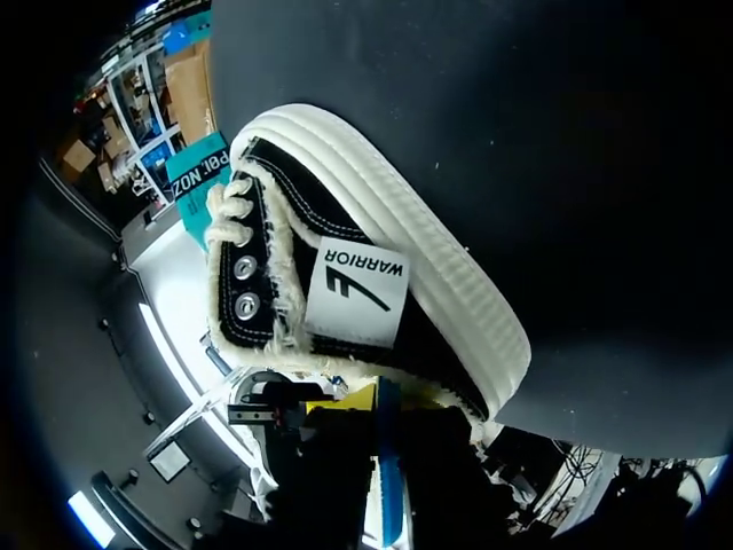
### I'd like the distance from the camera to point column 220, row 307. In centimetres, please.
8.1 centimetres

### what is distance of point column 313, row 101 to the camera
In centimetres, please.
11.0 centimetres

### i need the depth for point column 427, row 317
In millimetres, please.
91 millimetres

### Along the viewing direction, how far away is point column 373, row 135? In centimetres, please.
10.0 centimetres

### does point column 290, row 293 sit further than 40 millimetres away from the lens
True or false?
true

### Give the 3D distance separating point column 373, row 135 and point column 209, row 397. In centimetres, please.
168.5 centimetres

